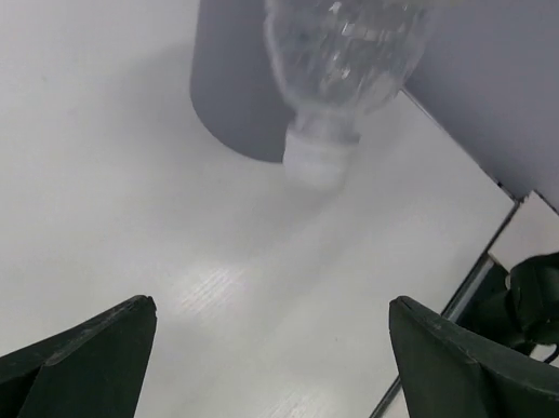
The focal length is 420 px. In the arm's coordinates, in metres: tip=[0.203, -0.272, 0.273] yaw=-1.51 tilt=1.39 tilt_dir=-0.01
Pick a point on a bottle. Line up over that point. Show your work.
Bottle: pixel (344, 48)
Going straight down, the gripper lands at: (175, 407)
Error right in the image ≈ 0.085 m
Error up in the image ≈ 0.267 m
Image right, in the arm's axes = (cos(yaw), sin(yaw)) = (cos(-1.51), sin(-1.51)) = (0.061, -0.998)
Image up, in the arm's axes = (-sin(yaw), cos(yaw)) = (0.998, 0.061)
Move = error right · image right + error up · image up = 0.085 · (0.061, -0.998) + 0.267 · (0.998, 0.061) = (0.272, -0.069) m
New position = tip + move = (0.203, -0.272) + (0.272, -0.069) = (0.475, -0.341) m
Distance to move = √(0.272² + (-0.069)²) = 0.281 m
Lined up before the move (within 0.02 m)? 0.281 ≥ 0.02, so no
